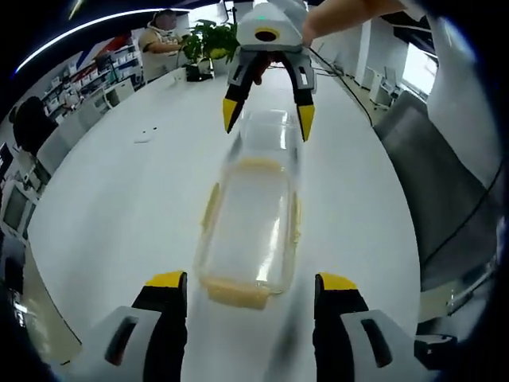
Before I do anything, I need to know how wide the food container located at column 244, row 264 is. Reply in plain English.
roughly 12.4 cm
